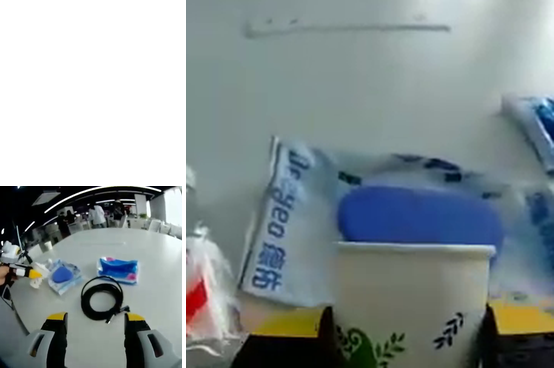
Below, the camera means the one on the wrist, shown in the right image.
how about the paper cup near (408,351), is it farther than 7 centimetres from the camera Yes
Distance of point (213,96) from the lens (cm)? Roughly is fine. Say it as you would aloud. Twenty-eight centimetres
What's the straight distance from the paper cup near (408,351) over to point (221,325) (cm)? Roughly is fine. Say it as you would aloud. Eight centimetres
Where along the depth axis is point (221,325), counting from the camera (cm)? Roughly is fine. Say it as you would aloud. Eleven centimetres
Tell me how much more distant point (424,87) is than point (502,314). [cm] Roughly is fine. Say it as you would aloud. Twenty-three centimetres
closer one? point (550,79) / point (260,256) Point (260,256)
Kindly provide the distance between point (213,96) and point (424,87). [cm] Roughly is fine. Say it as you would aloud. Twenty-one centimetres
